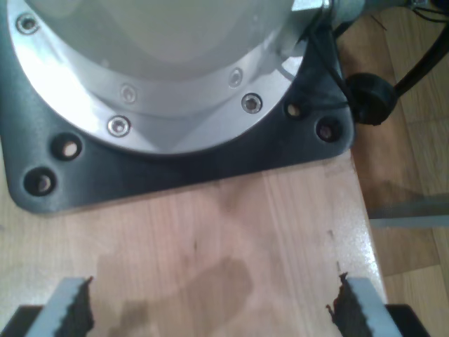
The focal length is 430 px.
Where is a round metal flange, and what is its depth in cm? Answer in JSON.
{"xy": [195, 114], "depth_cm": 13.3}
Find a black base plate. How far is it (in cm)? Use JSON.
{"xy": [105, 173], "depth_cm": 17.4}
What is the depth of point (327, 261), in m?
0.189
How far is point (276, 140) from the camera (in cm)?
17.1
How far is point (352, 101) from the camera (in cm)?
19.1
